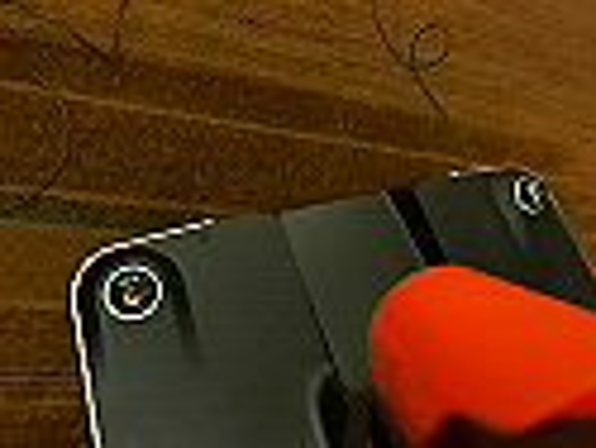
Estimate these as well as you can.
Operator: Next, the distance between point (464, 250) and point (255, 312). Use mm. Just the number.
Robot: 293
Operator: farther from camera: point (503, 107) or point (369, 240)?
Robot: point (503, 107)
Operator: Going by depth from the camera, is point (436, 369) the nearer one relative to point (312, 383)?
Robot: Yep.
Operator: How far off is point (255, 312) from whoever took this picture? Use mm. Just the number.
Robot: 478
Operator: What's the 3D distance point (503, 107) to point (312, 383)? Use mm. Just the number.
Robot: 919
Operator: At what distance from the camera does point (464, 250) appear? Use mm. Just the number.
Robot: 572
Operator: Would point (507, 412) be more than 130 millimeters from the camera in this shot?
Robot: Nope.
Operator: Not the pixel distance, the real one: how far is point (436, 369) from point (507, 412)? Use mm. Just the number.
Robot: 29
